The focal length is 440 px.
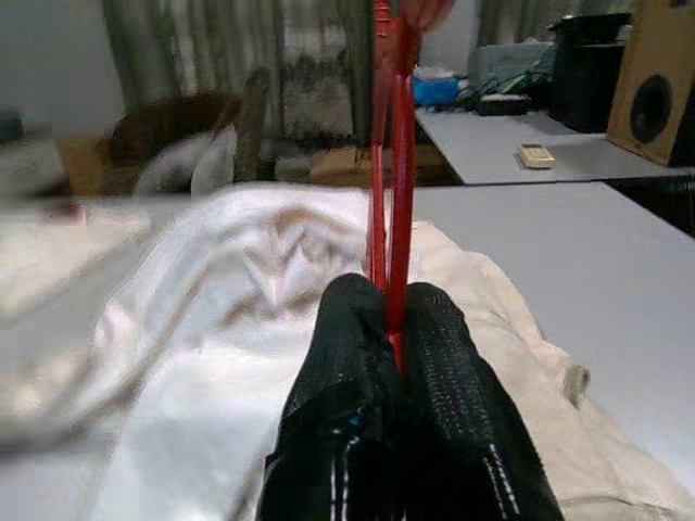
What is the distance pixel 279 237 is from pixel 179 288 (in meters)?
0.082

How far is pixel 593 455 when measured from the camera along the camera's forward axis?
0.601ft

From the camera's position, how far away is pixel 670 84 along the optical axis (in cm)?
73.1

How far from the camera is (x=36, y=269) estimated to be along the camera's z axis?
20.28 inches

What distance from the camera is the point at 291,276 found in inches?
12.58

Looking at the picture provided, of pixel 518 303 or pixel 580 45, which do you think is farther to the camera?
pixel 580 45

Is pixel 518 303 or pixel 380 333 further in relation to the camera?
pixel 518 303

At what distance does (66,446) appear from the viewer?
11.96 inches

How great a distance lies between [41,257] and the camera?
536 millimetres

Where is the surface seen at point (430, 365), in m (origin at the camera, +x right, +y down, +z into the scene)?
(0.013, 0.017, 0.068)

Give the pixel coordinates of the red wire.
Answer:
(388,162)

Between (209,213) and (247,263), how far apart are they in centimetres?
7.0

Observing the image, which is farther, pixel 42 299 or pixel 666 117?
pixel 666 117

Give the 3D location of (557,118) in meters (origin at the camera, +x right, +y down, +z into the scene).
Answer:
(0.519, -0.341, 1.078)

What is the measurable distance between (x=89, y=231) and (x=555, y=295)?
0.579 m

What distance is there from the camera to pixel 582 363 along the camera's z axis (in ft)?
1.139

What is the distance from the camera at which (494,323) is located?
0.261m

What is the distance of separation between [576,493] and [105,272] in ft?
1.734
